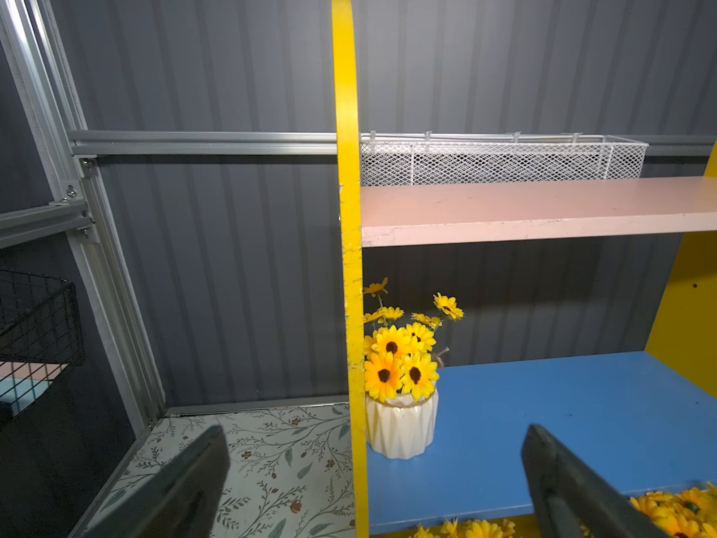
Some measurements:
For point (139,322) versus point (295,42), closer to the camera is point (295,42).
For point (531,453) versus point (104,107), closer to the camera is point (531,453).
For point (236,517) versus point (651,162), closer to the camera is point (236,517).
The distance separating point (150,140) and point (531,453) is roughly 57.3 centimeters.
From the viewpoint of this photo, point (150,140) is 46.7 centimeters away.
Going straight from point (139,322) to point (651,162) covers 96.5 centimeters.
